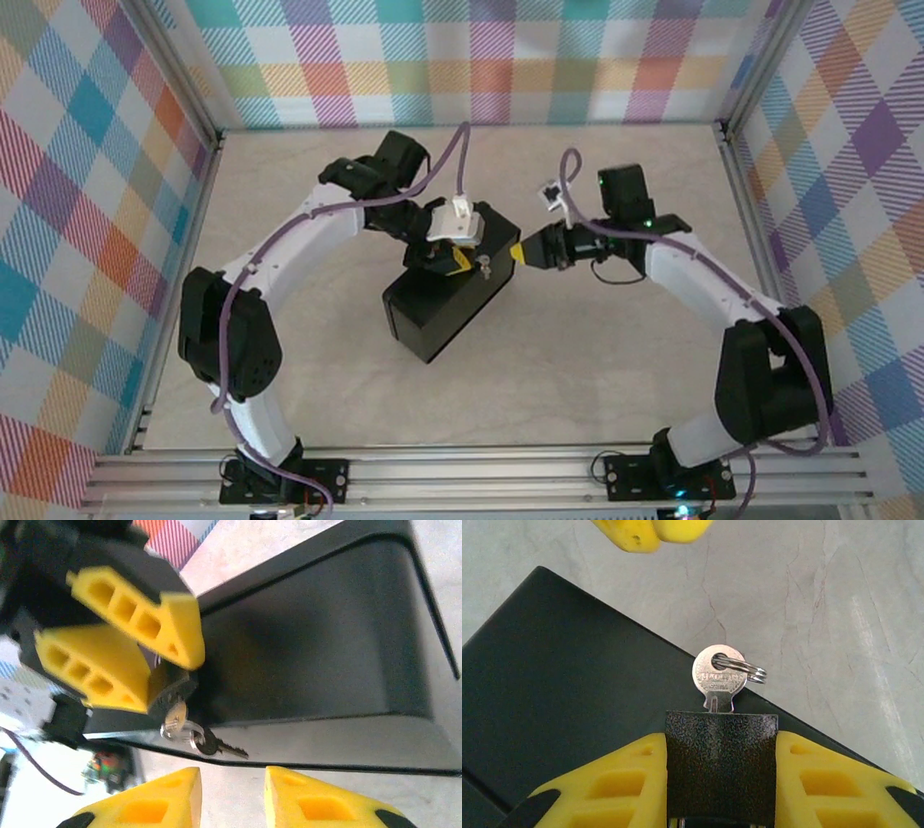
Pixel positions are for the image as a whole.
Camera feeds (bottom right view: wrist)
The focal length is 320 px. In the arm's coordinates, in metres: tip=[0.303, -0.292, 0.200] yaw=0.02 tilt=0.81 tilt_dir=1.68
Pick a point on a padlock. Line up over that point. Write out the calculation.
Padlock: pixel (721, 756)
Spot straight below the gripper: (722, 754)
Error right in the picture ≈ 0.000 m
Error up in the picture ≈ -0.001 m
Picture right, in the arm's axes = (cos(yaw), sin(yaw)) = (cos(0.02), sin(0.02)) = (1.000, 0.020)
Picture up, in the arm's axes = (-sin(yaw), cos(yaw)) = (-0.020, 1.000)
Move = error right × picture right + error up × picture up = 0.000 × (1.000, 0.020) + (-0.001) × (-0.020, 1.000) = (0.000, -0.001) m
Target = tip + move = (0.303, -0.292) + (0.000, -0.001) = (0.303, -0.293) m
Length of the move = √(0.000² + (-0.001)²) = 0.001 m
Lined up before the move (within 0.02 m)? 0.001 < 0.02, so yes
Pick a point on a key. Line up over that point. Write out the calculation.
Key: pixel (716, 673)
Spot straight below the gripper: (722, 754)
Error right in the picture ≈ -0.002 m
Error up in the picture ≈ 0.022 m
Picture right, in the arm's axes = (cos(yaw), sin(yaw)) = (cos(0.02), sin(0.02)) = (1.000, 0.020)
Picture up, in the arm's axes = (-sin(yaw), cos(yaw)) = (-0.020, 1.000)
Move = error right × picture right + error up × picture up = -0.002 × (1.000, 0.020) + 0.022 × (-0.020, 1.000) = (-0.002, 0.022) m
Target = tip + move = (0.303, -0.292) + (-0.002, 0.022) = (0.301, -0.270) m
Length of the move = √((-0.002)² + 0.022²) = 0.022 m
Lined up before the move (within 0.02 m)? 0.022 ≥ 0.02, so no
